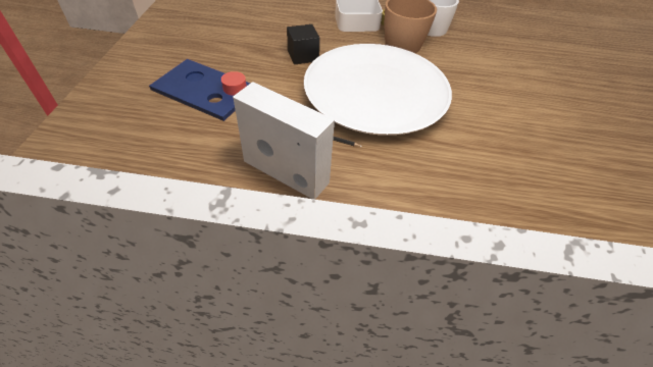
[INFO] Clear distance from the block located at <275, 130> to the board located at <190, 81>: 91 millimeters
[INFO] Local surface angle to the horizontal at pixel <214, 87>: 0 degrees
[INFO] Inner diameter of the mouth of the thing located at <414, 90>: 263 millimeters
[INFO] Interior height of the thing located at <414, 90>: 23 millimeters
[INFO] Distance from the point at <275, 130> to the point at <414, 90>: 352 millimeters
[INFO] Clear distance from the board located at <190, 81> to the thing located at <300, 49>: 108 millimeters
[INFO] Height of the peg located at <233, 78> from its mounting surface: 21 millimeters
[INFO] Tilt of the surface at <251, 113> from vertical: 0 degrees
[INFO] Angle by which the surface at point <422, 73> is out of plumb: 63 degrees
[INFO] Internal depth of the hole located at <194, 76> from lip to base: 5 millimeters
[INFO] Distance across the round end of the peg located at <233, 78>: 43 millimeters
